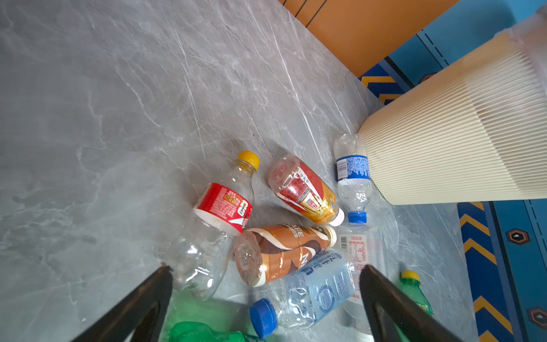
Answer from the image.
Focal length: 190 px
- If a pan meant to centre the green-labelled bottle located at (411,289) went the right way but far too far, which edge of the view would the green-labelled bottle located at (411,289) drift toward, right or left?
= left
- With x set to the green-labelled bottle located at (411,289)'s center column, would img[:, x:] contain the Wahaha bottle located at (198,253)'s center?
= no
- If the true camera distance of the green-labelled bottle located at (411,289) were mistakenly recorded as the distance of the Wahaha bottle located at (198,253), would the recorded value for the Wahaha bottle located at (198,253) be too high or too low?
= too high
